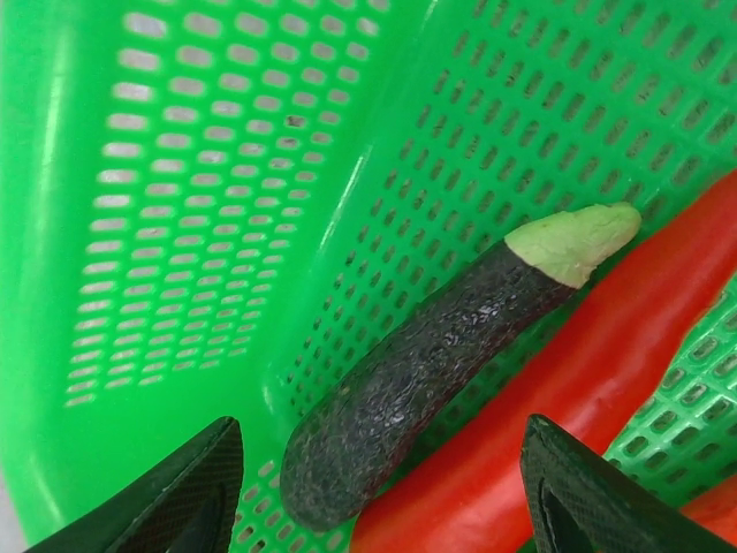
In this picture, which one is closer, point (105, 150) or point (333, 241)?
point (105, 150)

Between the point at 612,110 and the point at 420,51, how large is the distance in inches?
2.39

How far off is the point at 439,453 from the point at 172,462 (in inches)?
3.80

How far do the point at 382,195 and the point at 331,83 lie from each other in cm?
4.3

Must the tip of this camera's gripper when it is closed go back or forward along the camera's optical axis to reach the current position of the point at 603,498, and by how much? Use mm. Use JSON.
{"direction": "back", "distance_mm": 33}

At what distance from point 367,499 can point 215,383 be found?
80 mm

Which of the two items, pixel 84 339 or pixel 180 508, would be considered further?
pixel 84 339

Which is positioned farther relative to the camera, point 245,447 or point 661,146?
point 245,447

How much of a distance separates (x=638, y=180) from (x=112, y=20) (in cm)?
13.1

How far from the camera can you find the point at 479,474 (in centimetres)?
13.0

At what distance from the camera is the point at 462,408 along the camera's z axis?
164 millimetres

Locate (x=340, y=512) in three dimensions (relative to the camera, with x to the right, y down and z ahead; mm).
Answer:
(-12, 83, 159)

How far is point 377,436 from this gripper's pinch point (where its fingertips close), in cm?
5.0

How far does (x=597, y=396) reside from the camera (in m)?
0.12

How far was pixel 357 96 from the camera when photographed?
0.14 meters

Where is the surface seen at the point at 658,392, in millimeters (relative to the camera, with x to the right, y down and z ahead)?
(83, 33, 129)

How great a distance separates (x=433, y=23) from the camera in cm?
13.9

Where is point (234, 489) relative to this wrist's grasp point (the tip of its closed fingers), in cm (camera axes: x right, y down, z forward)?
(-3.0, 0.8, -0.4)

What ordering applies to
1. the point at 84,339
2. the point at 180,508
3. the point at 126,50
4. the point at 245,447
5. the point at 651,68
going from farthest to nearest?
the point at 245,447
the point at 84,339
the point at 651,68
the point at 126,50
the point at 180,508

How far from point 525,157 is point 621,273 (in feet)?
0.14

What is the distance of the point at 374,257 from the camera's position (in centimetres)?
17.0

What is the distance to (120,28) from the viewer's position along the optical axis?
0.299ft

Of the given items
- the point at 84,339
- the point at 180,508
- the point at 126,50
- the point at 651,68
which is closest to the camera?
the point at 180,508

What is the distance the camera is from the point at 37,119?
93mm

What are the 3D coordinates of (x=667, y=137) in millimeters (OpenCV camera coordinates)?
(77, -36, 116)

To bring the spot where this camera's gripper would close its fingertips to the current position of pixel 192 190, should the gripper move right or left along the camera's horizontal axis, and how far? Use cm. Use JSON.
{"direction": "left", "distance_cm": 5.3}

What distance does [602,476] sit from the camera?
0.07 metres
